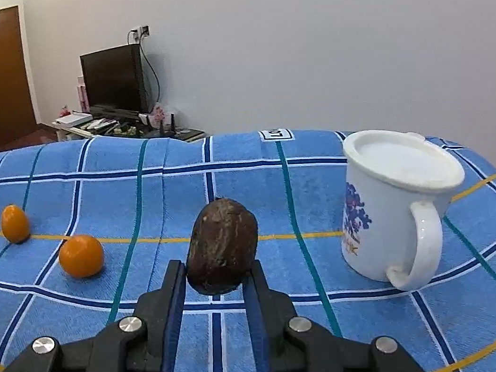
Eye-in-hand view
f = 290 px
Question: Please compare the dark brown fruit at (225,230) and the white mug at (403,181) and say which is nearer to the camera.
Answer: the dark brown fruit

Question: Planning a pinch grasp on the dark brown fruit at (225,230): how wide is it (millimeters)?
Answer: approximately 25mm

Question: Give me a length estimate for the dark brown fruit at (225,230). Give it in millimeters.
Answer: approximately 37mm

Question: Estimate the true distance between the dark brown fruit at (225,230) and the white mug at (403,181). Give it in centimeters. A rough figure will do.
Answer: approximately 12cm

